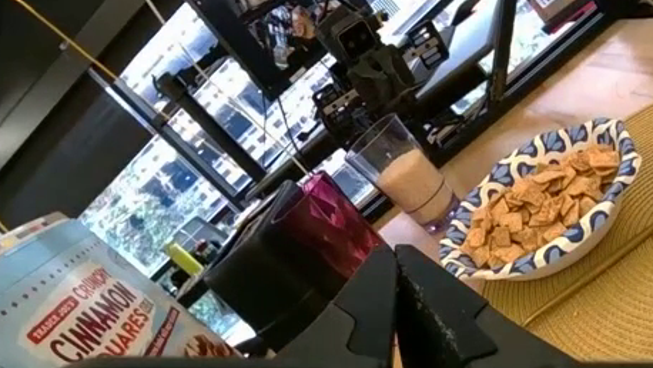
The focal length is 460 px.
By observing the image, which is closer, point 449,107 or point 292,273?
point 292,273

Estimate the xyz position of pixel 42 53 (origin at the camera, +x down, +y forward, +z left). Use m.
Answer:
(-0.966, 3.485, 2.101)

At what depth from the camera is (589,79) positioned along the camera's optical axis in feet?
1.938

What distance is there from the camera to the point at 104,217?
3.844 m

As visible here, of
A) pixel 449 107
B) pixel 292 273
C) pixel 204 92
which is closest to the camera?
pixel 292 273

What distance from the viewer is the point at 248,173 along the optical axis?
52.98 inches

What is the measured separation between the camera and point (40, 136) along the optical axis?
3663 millimetres

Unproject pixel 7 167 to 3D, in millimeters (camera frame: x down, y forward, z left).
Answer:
(-130, 3726, 2507)

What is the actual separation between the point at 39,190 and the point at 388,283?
4361mm

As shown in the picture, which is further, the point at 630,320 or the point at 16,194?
the point at 16,194

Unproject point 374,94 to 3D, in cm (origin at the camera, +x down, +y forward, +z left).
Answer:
(-11.2, 58.0, -6.1)

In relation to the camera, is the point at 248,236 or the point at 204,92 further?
the point at 204,92

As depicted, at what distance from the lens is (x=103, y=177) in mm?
3754

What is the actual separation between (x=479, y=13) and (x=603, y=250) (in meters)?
0.993

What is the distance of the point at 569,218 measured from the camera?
0.335 m

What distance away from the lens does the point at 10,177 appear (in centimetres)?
374.8

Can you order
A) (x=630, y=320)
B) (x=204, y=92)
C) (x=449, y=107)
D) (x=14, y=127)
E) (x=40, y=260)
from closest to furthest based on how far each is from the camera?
(x=630, y=320), (x=40, y=260), (x=449, y=107), (x=204, y=92), (x=14, y=127)

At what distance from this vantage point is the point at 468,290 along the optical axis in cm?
7.9

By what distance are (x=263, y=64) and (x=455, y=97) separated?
0.434 meters

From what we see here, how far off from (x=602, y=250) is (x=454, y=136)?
446 mm

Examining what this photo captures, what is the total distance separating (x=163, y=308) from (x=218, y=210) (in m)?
3.411

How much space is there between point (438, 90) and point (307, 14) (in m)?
0.445

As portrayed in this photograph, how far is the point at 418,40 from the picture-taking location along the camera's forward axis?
590 mm
